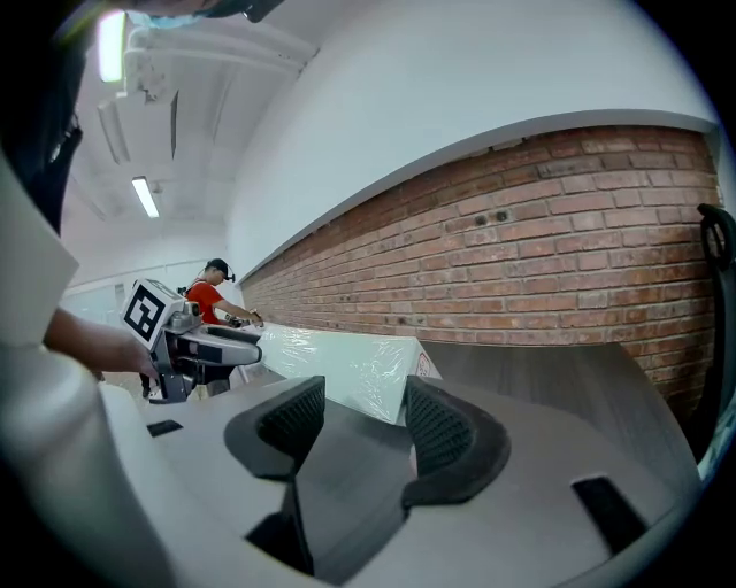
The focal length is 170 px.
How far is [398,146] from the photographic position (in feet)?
1.65

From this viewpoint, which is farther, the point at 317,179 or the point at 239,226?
the point at 239,226

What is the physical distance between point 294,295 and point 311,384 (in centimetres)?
156.4

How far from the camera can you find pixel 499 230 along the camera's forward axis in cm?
47.2

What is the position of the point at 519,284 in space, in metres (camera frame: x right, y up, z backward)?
(0.504, 0.018, -0.459)

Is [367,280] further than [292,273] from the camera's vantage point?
No

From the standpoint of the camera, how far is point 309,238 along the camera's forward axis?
119.6 cm

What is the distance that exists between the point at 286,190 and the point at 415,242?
3.235ft

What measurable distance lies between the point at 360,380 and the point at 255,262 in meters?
2.14

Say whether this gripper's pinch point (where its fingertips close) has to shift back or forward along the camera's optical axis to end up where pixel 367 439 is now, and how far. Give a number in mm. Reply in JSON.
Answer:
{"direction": "forward", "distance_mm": 190}

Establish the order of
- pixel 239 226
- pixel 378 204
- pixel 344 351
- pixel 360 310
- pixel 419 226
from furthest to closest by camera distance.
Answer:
pixel 239 226 > pixel 360 310 > pixel 378 204 > pixel 419 226 > pixel 344 351

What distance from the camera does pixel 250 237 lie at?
1.83m

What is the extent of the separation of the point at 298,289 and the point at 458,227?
4.269 ft

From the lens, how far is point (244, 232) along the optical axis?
2.03m

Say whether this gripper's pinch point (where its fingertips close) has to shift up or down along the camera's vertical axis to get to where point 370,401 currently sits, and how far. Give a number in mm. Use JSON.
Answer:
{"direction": "down", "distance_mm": 18}

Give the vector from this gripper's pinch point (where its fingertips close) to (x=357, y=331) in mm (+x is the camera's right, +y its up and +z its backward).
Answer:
(-44, -198, -920)

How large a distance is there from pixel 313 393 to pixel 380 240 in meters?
0.78

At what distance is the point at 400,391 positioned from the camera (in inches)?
3.72

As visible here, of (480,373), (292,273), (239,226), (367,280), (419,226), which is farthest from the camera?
(239,226)

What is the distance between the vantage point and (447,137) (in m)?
0.39

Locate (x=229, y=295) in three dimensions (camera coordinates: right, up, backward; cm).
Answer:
(-318.8, -13.8, -345.2)

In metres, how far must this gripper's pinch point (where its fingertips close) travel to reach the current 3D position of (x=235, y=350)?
0.16

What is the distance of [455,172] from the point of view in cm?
51.8

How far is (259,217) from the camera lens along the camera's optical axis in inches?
60.03

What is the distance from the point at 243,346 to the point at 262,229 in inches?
66.46

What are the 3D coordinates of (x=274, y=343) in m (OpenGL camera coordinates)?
(-0.098, -0.058, -0.170)
